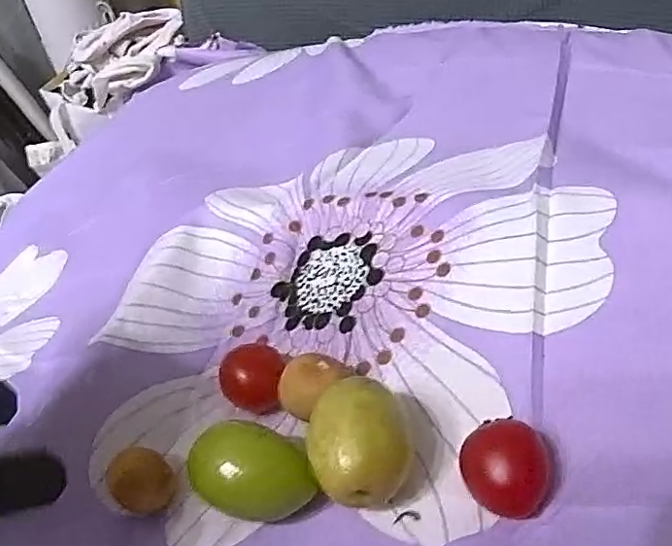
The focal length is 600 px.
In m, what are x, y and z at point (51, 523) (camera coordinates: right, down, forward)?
(-0.117, 0.089, 0.202)

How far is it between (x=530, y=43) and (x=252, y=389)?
1.232ft

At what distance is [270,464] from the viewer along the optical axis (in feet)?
0.596

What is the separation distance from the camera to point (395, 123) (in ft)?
1.258

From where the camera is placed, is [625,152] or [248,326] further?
[625,152]

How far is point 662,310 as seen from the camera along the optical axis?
0.183m

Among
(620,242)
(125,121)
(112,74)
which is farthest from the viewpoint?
(112,74)

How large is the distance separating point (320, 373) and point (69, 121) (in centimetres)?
69.7

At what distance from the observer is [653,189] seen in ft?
0.742

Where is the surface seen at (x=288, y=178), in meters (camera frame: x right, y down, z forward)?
(-0.029, -0.057, 0.354)

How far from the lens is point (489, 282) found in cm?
22.3

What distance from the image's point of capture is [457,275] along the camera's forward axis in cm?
23.3

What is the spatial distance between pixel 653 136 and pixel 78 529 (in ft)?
1.127

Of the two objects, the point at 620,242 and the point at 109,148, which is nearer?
the point at 620,242

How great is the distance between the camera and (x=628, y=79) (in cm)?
36.5

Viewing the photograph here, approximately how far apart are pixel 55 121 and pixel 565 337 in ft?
2.472

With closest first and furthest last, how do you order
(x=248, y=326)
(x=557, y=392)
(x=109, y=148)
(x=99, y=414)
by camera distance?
(x=557, y=392), (x=99, y=414), (x=248, y=326), (x=109, y=148)

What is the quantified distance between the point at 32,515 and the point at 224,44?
60.0 centimetres

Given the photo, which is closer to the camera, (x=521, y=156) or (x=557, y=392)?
(x=557, y=392)

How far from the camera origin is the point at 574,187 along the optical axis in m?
0.237

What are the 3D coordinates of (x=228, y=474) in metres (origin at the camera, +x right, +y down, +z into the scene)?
(-0.036, 0.062, 0.181)

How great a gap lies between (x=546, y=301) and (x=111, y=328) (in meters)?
0.187

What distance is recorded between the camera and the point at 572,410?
177mm
